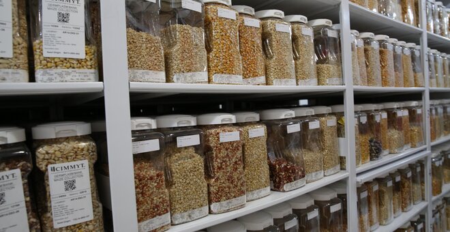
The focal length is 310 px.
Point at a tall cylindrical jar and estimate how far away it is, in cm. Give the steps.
Position in the image: (223, 162)
Opposite edges: (218, 112), (228, 211)
Apparent size = sqrt((228 - 218)^2 + (211 - 112)^2) = 100 px
Physical size ≈ 26.1 cm
Distance from the camera = focal length * physical size / apparent size = 310 * 26.1 / 100 = 80.9 cm
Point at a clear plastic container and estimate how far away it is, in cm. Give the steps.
Position in the image: (185, 168)
Opposite edges: (178, 114), (191, 220)
Apparent size = sqrt((191 - 178)^2 + (220 - 114)^2) = 107 px
Physical size ≈ 26.1 cm
Distance from the camera = focal length * physical size / apparent size = 310 * 26.1 / 107 = 75.6 cm
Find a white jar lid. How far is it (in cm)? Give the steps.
Position in the image: (61, 129)
Opposite edges: (31, 132), (90, 127)
Apparent size = sqrt((90 - 31)^2 + (132 - 127)^2) = 59 px
Physical size ≈ 11.8 cm
Distance from the camera = focal length * physical size / apparent size = 310 * 11.8 / 59 = 62.0 cm
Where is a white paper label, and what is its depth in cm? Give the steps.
Position in the image: (70, 193)
Opposite edges: (69, 162), (71, 224)
Apparent size = sqrt((71 - 69)^2 + (224 - 162)^2) = 62 px
Physical size ≈ 12.1 cm
Distance from the camera = focal length * physical size / apparent size = 310 * 12.1 / 62 = 60.5 cm
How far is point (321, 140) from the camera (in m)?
1.11
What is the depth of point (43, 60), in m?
0.59
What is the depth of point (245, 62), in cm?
89.9
